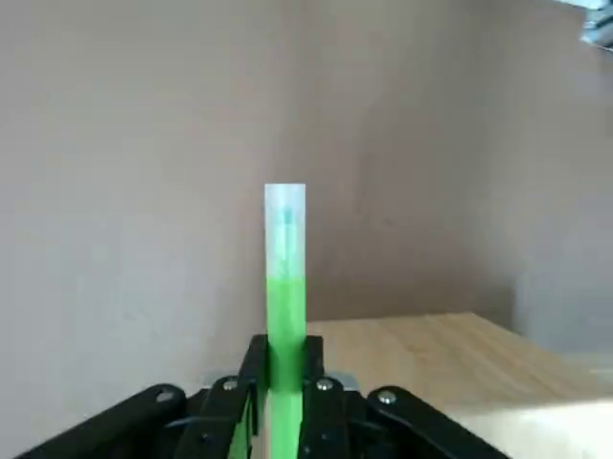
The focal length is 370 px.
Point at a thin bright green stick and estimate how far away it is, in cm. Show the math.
Position in the image: (285, 295)
Opposite edges: (267, 321), (305, 321)
Size in pixels = 305 - 267 = 38 px
Real size ≈ 1.5 cm
Distance = focal length × real size / size in pixels = 370 × 1.5 / 38 = 14.6 cm
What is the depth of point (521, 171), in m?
0.456
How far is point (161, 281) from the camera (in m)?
0.411
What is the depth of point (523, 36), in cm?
43.9
